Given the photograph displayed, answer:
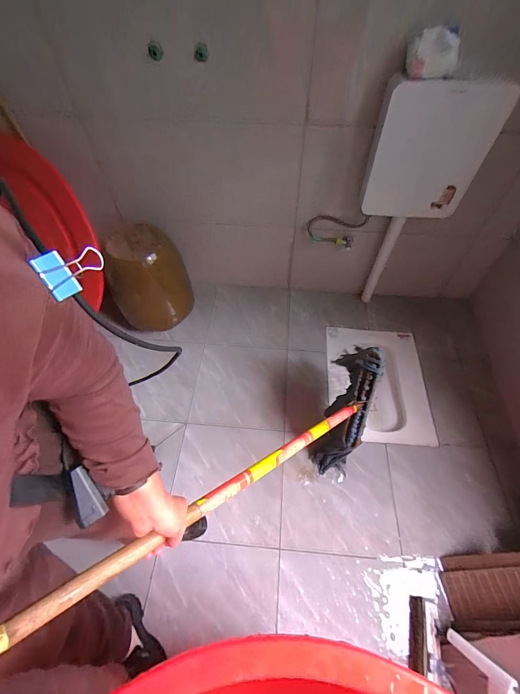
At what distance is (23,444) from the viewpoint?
1.129 feet

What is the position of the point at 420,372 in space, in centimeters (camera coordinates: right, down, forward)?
(78.2, 12.5, 151.5)

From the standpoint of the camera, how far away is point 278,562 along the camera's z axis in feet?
3.378

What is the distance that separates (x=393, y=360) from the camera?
1.518 m

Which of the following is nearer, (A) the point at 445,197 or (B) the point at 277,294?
(A) the point at 445,197

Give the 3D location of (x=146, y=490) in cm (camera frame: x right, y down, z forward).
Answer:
(-14.9, 18.9, 40.9)

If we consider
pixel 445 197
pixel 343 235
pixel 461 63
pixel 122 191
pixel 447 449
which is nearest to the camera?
pixel 461 63

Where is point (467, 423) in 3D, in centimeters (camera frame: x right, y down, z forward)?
(89.2, 32.8, 133.7)

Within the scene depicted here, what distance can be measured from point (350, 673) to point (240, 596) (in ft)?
2.466

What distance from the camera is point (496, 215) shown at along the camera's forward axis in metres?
1.237

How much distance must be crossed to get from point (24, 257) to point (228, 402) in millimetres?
1248

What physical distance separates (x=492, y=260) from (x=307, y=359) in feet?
3.142

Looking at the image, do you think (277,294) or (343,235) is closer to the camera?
(343,235)

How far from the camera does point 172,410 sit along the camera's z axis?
4.351 feet

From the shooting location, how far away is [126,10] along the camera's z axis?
0.707 meters

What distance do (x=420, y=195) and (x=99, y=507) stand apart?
51.94 inches

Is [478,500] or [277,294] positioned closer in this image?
[478,500]

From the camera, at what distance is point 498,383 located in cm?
129.6

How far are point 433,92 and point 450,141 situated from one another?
0.173 metres

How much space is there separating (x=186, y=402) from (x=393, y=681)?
1113 mm

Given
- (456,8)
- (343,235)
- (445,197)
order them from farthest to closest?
(343,235), (445,197), (456,8)

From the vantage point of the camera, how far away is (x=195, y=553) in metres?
1.042

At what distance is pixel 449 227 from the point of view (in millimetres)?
1334
